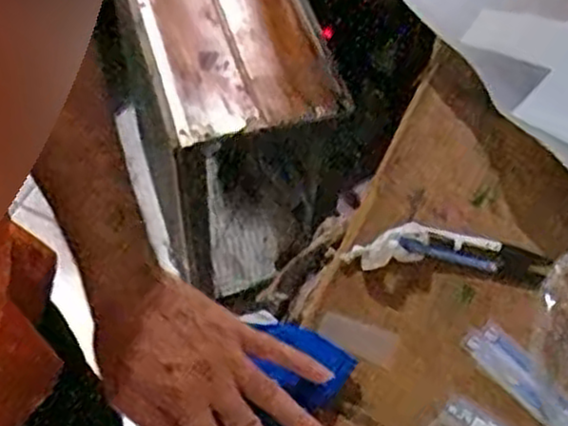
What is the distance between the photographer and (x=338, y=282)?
1.912 feet

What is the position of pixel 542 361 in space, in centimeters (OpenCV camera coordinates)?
(19.2, 11.0, 56.1)

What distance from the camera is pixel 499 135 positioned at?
0.637m

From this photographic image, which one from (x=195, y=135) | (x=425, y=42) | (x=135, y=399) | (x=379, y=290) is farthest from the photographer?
(x=425, y=42)

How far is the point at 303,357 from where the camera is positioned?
514 mm

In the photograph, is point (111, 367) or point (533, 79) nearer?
point (111, 367)

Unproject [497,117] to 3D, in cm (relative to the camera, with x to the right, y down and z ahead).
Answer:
(17.7, -7.9, 63.2)

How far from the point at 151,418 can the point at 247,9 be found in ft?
2.301

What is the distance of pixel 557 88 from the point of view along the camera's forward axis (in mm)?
689

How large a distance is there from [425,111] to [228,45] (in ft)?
1.372

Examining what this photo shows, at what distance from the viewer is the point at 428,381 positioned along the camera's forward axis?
560mm

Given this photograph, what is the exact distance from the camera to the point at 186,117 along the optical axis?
0.937m

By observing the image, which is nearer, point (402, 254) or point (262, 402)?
point (262, 402)

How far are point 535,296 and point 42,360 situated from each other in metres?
0.364

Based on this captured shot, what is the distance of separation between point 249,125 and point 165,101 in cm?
11.9

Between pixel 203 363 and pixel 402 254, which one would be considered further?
pixel 402 254

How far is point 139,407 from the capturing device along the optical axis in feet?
1.563

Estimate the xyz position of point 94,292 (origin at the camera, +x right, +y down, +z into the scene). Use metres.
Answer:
(-0.123, 0.052, 0.485)

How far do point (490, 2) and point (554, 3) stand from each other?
2.16 inches

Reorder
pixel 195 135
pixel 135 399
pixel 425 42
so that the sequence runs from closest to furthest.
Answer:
pixel 135 399
pixel 195 135
pixel 425 42

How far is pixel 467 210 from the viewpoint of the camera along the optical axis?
0.624 metres

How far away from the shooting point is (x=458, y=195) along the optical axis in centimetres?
63.1

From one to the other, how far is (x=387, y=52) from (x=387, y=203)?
92.1 centimetres
